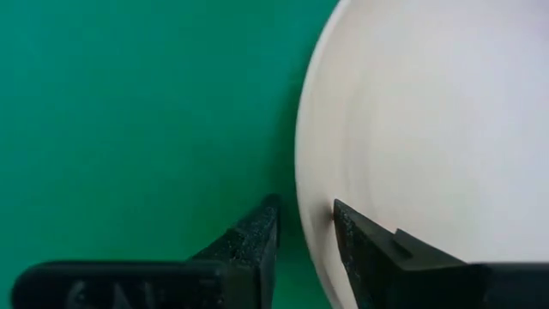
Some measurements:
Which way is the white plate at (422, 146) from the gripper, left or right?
Right
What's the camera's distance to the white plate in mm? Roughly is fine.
Around 119mm
